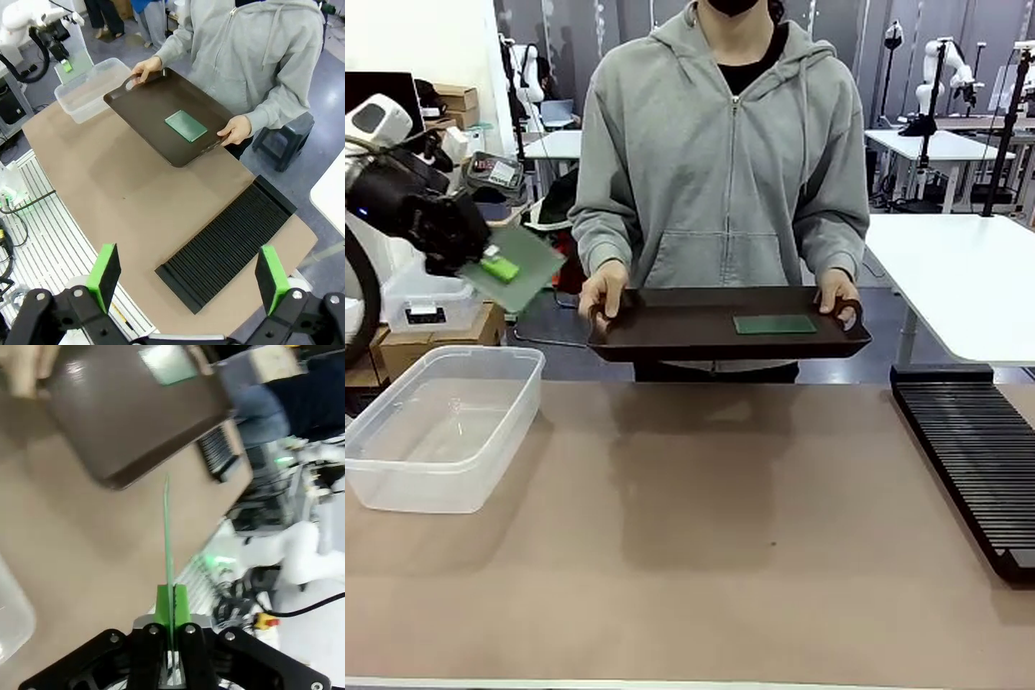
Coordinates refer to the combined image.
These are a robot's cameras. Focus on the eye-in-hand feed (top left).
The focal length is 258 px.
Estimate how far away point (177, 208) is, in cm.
86.1
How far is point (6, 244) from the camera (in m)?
0.890
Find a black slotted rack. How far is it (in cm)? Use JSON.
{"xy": [231, 241], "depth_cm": 79.0}
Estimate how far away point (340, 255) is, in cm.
160.0
